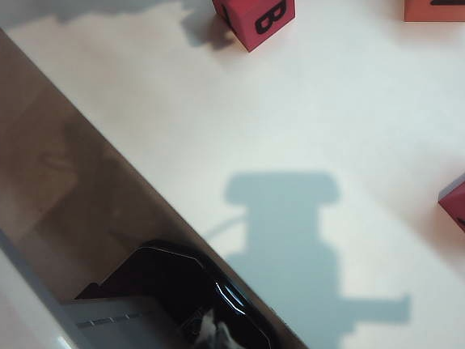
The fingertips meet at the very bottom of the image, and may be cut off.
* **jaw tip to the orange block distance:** 0.315 m
